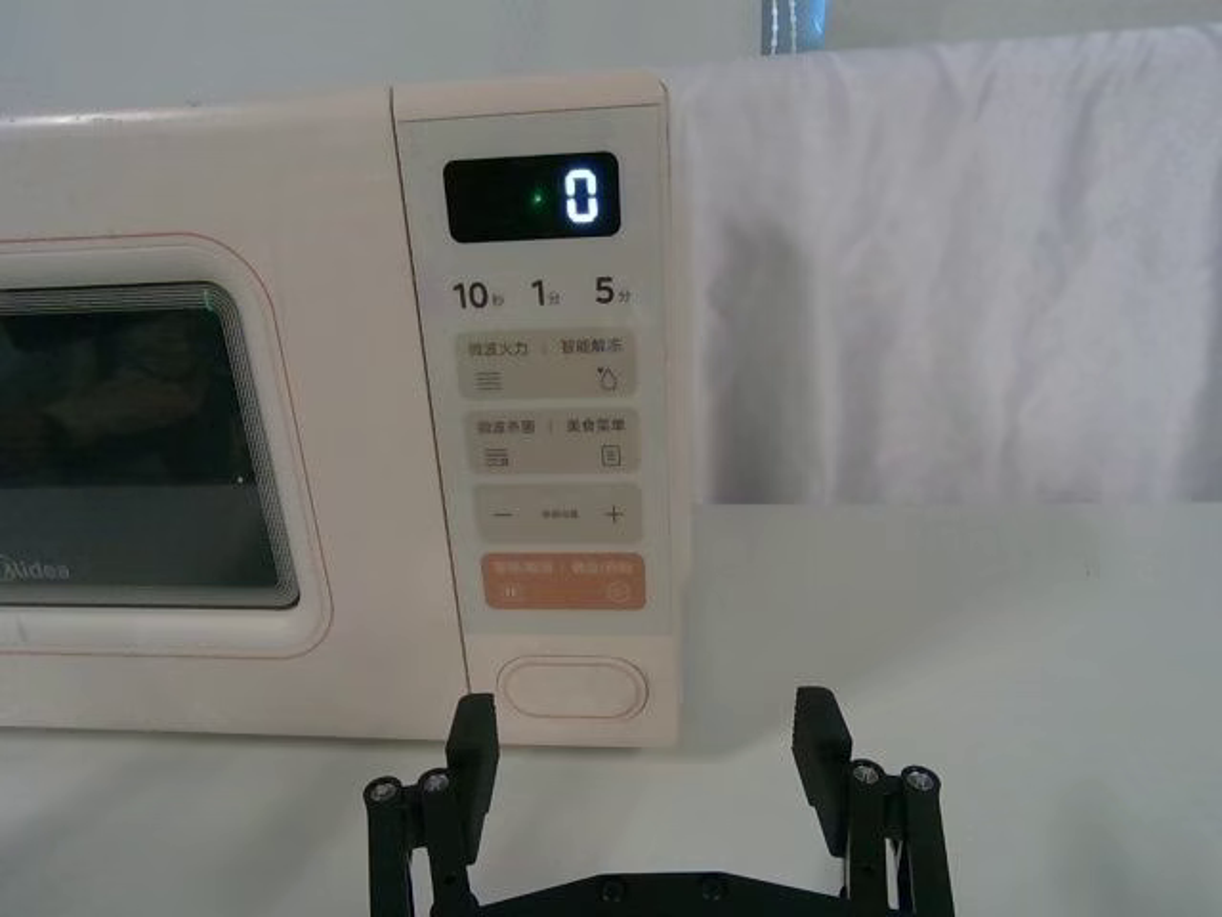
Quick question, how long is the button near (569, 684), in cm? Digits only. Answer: 5.7
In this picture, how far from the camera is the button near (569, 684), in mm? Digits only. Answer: 287
